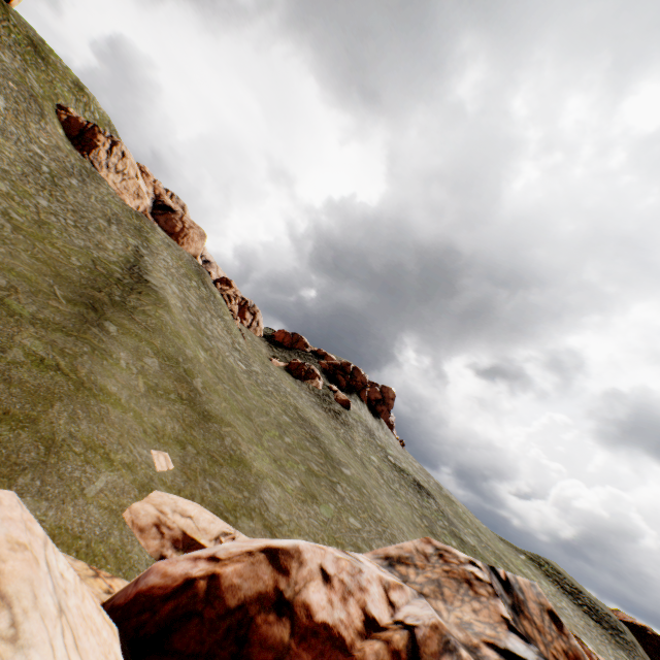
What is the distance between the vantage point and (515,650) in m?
7.51

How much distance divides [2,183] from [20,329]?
16.9m

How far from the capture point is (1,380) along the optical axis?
10.1m

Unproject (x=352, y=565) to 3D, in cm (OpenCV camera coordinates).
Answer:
(50, 531, 744)

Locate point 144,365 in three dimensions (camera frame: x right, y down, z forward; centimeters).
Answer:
(-978, 188, 1744)

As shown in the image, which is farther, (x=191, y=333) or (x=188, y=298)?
(x=188, y=298)

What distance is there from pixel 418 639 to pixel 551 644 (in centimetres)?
648

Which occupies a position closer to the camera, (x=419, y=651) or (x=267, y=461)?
(x=419, y=651)

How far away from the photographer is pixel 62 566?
157 inches

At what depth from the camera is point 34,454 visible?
349 inches

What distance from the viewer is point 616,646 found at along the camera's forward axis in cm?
4366

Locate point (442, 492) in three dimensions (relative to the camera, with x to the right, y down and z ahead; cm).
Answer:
(1922, 2764, 5616)

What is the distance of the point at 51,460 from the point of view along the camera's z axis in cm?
905

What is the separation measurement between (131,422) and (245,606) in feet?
33.3

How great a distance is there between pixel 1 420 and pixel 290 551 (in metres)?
8.79

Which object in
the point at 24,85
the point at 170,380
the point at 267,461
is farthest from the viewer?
the point at 24,85

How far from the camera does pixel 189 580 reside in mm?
5375

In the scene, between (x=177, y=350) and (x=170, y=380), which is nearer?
(x=170, y=380)

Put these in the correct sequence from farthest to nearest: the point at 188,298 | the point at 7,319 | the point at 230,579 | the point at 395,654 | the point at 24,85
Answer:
the point at 24,85 > the point at 188,298 > the point at 7,319 > the point at 395,654 > the point at 230,579

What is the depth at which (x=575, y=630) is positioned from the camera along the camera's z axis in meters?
36.8

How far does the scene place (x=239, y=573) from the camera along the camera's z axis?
18.7ft

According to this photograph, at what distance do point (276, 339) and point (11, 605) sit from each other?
210ft

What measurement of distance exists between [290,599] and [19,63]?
6737 cm
